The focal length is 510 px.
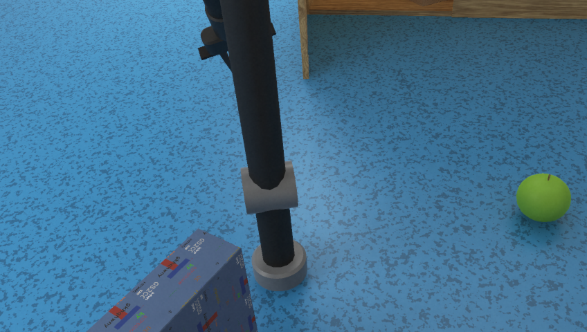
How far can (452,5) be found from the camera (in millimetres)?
1493

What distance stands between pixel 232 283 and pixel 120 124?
2.371ft

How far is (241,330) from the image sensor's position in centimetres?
55.7

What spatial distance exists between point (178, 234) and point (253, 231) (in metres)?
0.123

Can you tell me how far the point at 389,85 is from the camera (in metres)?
1.175

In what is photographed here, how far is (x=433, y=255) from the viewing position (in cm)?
75.9

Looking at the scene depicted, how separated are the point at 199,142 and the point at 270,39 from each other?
1.878ft

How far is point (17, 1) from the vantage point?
6.172 ft

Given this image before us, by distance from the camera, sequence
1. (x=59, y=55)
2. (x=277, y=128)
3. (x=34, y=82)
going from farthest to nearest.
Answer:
(x=59, y=55) → (x=34, y=82) → (x=277, y=128)

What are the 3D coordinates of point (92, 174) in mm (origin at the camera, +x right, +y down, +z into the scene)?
(-387, 17, 987)

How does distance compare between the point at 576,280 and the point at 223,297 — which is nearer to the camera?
the point at 223,297

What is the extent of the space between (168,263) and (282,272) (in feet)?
0.796

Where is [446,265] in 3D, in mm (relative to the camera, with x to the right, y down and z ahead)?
(221, 144, 743)

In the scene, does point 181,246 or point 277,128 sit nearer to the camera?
point 181,246

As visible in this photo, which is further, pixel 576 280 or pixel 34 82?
pixel 34 82

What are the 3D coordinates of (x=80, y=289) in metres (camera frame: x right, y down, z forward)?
(-0.315, 0.183, 0.759)

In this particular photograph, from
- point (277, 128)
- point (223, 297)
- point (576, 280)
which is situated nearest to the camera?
point (223, 297)

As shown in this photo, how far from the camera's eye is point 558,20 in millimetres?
1388

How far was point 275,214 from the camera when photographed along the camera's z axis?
658mm

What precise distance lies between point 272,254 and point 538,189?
16.00 inches

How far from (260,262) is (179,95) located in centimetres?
61.7

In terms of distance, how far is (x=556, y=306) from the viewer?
673mm

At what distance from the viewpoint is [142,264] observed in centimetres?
78.9
